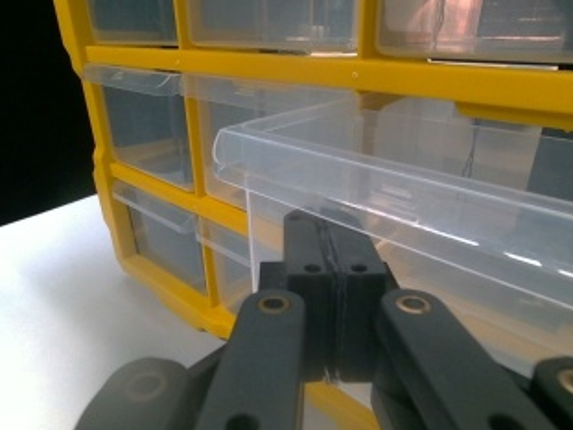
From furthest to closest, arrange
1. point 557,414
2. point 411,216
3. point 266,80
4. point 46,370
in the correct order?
point 46,370, point 266,80, point 411,216, point 557,414

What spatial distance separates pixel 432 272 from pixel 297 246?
0.04 metres

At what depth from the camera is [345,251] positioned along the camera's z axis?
0.09 m

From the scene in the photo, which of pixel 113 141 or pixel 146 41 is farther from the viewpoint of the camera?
pixel 113 141

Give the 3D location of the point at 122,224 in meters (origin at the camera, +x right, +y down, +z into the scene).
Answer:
(-0.154, 0.009, 0.375)

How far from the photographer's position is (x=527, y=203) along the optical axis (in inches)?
3.03

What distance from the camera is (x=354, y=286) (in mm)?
81

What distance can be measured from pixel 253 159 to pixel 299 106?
59 millimetres

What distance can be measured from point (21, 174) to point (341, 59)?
0.99 metres

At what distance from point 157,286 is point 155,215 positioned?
7.7cm

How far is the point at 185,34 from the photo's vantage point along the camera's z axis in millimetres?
230

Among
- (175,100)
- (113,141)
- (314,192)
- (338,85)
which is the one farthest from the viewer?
(113,141)

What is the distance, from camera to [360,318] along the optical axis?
0.08 metres

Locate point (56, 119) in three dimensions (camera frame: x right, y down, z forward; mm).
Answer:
(-555, -231, 955)

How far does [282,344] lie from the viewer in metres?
0.06

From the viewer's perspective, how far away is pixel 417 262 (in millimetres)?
115

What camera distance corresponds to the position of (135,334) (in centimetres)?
32.5

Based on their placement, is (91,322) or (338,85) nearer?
(338,85)

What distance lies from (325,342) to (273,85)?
14.1cm

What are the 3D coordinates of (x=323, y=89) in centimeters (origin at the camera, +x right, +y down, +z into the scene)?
(1.7, -5.7, 18.3)

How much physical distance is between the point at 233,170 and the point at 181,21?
12.3 cm

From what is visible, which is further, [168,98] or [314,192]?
[168,98]

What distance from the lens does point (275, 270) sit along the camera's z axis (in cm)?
9.4
